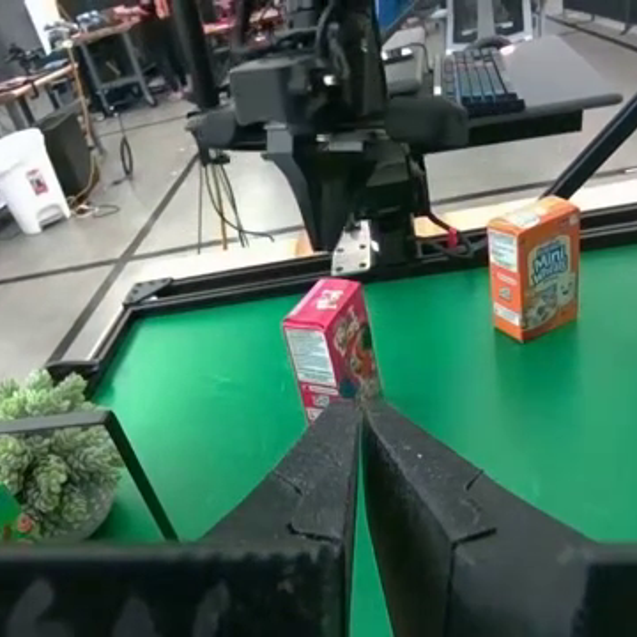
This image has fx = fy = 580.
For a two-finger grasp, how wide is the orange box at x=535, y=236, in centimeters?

8.3 cm

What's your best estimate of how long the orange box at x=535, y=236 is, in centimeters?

12.9 cm

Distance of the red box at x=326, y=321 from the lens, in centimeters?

45.6 cm

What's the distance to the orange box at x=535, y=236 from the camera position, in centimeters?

51.5 cm

